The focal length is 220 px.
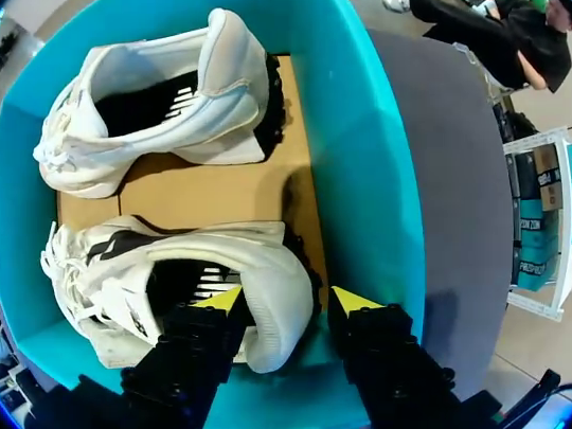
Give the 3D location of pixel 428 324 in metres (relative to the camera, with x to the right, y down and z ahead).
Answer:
(0.175, 0.138, 0.210)

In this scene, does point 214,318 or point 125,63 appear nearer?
point 214,318

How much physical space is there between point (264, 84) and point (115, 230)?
0.17 m

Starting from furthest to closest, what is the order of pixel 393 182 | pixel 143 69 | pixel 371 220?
pixel 143 69 > pixel 371 220 > pixel 393 182

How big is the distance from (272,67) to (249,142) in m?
0.06

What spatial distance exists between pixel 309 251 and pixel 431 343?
21.8 centimetres

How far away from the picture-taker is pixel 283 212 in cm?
19.7

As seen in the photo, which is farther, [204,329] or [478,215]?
[478,215]

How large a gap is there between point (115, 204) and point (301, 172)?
0.665 ft

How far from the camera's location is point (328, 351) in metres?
0.13

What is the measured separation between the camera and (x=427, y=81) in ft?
0.68

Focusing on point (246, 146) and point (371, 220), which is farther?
point (246, 146)

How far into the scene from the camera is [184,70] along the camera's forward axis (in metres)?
0.14

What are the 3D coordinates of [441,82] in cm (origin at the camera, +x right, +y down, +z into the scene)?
(21.2, -17.8, 20.9)

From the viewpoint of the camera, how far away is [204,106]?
0.337 ft

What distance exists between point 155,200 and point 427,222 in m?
0.29

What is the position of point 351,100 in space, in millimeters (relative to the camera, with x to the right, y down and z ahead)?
(28, -49, 83)

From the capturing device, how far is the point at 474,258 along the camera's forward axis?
0.21 meters

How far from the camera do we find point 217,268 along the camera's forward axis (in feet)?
0.50

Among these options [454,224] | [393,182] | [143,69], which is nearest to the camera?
[393,182]

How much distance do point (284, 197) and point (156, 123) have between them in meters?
0.13

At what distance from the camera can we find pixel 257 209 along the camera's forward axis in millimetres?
197

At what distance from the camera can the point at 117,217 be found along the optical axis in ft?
0.61
